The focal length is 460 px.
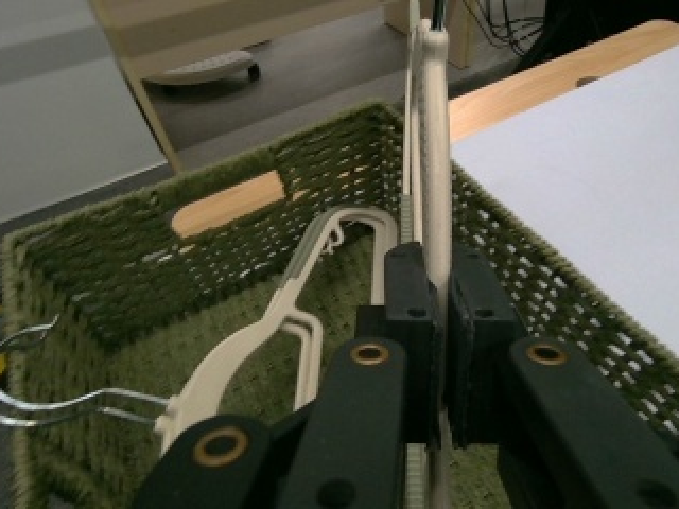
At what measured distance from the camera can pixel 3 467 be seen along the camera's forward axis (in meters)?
0.99

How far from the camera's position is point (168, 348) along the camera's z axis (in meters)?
0.36

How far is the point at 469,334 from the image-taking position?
76 millimetres

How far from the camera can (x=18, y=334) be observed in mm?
235

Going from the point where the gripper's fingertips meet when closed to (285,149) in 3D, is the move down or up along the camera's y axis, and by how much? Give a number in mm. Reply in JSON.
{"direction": "up", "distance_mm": 81}

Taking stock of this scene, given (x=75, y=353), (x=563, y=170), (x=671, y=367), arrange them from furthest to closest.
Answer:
1. (x=563, y=170)
2. (x=75, y=353)
3. (x=671, y=367)

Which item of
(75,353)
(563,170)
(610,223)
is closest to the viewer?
(75,353)

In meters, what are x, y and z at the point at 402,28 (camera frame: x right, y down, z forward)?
(0.281, -1.006, 2.026)

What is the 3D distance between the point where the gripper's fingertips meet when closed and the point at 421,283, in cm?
2.5

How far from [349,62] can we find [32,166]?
1.19 meters

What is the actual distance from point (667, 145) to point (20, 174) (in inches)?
54.86

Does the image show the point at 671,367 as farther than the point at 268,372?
No

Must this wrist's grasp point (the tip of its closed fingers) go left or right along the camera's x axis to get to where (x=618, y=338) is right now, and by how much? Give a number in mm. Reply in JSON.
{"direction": "right", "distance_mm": 111}

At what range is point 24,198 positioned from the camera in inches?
50.18

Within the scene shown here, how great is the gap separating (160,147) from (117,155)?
0.13 metres

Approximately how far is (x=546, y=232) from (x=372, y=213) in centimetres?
15.6

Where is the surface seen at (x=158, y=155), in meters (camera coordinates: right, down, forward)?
(-0.534, -0.293, 1.424)

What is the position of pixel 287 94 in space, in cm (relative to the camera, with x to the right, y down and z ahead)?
(-19.3, -60.8, 177.4)

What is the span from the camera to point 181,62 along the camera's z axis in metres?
1.33

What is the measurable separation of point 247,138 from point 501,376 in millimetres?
1627

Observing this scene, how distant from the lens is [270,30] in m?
1.39

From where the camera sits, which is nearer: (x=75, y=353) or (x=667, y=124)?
(x=75, y=353)

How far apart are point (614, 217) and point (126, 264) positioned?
0.40 m

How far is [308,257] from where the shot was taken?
1.090 feet

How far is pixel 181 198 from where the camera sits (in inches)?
12.28

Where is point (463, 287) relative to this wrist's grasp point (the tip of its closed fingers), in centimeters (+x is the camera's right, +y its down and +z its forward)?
(0.3, -0.1, -2.7)

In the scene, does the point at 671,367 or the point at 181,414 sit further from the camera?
the point at 181,414
